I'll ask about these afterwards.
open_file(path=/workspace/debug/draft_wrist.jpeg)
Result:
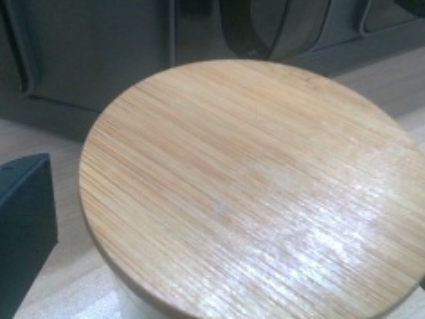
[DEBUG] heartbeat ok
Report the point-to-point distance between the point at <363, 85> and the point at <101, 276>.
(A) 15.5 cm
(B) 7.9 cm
(A)
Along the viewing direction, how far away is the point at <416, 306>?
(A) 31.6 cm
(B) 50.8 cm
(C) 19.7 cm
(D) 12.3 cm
(D)
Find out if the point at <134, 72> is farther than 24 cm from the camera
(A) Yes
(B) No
(B)
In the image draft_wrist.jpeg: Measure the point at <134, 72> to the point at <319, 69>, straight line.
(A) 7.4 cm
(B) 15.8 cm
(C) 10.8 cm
(C)
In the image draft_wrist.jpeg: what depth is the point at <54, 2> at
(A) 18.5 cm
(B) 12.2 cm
(B)
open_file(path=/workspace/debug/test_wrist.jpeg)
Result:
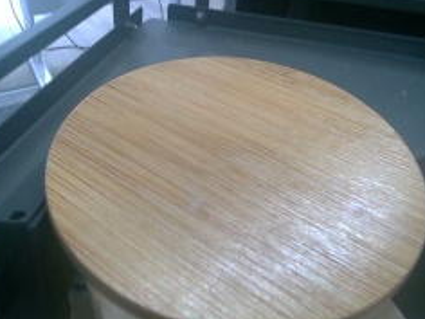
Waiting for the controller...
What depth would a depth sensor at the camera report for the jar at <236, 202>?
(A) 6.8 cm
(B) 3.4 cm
(A)
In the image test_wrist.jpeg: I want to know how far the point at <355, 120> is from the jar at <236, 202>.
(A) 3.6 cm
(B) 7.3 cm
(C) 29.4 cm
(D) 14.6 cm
(A)
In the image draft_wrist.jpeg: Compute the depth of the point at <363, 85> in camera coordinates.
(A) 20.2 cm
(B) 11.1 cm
(A)
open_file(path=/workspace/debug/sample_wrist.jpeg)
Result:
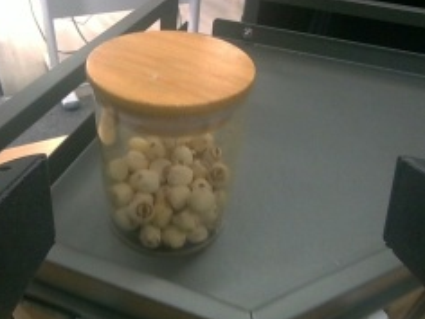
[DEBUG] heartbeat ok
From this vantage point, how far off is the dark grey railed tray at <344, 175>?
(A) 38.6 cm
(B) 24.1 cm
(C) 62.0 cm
(B)
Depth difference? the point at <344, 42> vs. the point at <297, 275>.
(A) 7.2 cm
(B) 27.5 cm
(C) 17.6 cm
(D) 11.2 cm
(C)
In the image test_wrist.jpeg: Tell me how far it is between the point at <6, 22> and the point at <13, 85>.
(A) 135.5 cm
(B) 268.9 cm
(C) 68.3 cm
(C)
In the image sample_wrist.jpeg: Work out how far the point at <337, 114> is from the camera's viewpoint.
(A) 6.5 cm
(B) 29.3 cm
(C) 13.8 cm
(B)
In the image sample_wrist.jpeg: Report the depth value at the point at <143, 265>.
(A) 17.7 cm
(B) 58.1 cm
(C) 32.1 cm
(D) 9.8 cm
(A)
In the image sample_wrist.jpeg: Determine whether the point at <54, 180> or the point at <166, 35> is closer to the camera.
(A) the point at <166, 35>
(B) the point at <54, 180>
(A)
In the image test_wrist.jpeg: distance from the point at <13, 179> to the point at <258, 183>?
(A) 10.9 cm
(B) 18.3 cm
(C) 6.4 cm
(B)
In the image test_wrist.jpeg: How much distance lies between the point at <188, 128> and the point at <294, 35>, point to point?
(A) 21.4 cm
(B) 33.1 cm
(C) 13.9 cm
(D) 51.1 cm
(B)
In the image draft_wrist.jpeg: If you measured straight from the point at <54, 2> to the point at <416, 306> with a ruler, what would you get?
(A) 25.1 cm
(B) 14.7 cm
(B)
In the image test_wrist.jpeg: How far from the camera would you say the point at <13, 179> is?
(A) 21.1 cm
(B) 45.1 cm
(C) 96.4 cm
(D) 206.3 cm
(A)
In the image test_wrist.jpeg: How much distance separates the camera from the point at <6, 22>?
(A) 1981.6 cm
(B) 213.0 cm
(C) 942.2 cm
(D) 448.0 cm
(B)
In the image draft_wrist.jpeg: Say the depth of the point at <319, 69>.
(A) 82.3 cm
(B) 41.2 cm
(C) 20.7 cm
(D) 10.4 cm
(C)
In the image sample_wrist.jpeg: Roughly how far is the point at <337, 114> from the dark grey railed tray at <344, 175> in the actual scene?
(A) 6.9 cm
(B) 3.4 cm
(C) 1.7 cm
(A)
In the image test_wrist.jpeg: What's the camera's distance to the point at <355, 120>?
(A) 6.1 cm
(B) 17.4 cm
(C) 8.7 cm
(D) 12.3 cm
(C)
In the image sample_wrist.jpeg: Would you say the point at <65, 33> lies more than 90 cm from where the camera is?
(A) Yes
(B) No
(A)
